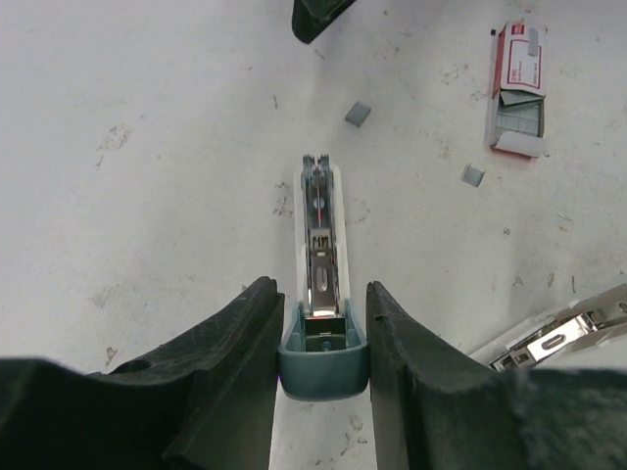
Q1. What's the range from the camera to the spot at (183, 57), in meters? Digits only.
A1. 0.356

Q2. distance camera the spot at (463, 67)
[meters] Digits only.
A2. 0.353

Q3. 0.15 metres: is the spot at (507, 191) farther than that from the camera?
A3. yes

Q4. From the camera's point of view, is the spot at (328, 86) or the spot at (246, 309) farther away?
A4. spot at (328, 86)

Q5. In this picture, how far from the camera is the spot at (454, 95), in meters? Digits only.
A5. 0.343

